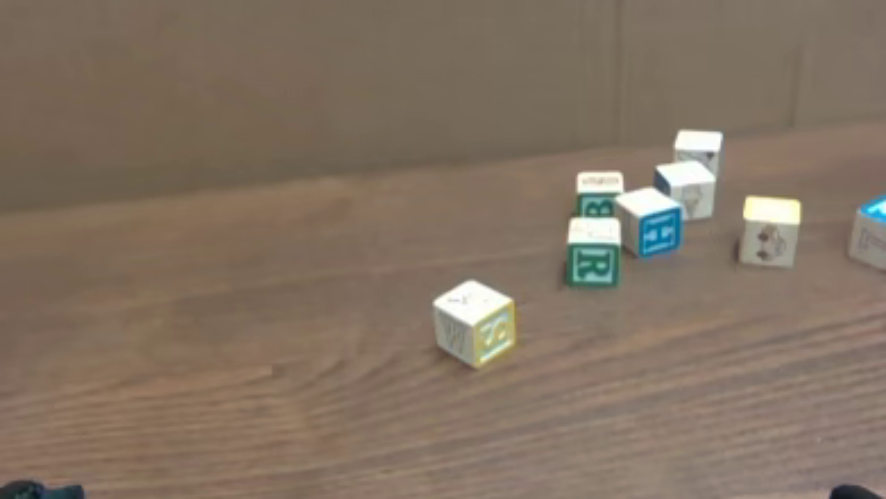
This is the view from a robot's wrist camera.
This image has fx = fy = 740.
Question: In OpenGL-style texture coordinates with v = 0 at the bottom of the image, which has the greater v, the cream cube near (680, 180) or the white cube near (474, 311)? Answer in JSON.
Answer: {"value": "the cream cube"}

Question: Counting sideways only, which of the white cube near (474, 311) or the cream cube near (680, 180) sits farther from the left side of the frame? Answer in JSON.
Answer: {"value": "the cream cube"}

Question: From the camera's view, which way should the white cube near (474, 311) not be slid if it is meant to get closer to the cream cube near (680, 180) sideways: left or right? Answer in JSON.
Answer: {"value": "left"}

Question: If pixel rows were numbered from the bottom of the photo upward, which of the cream cube near (680, 180) or the white cube near (474, 311) would sit on a higher-numbered row? Answer in JSON.
Answer: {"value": "the cream cube"}

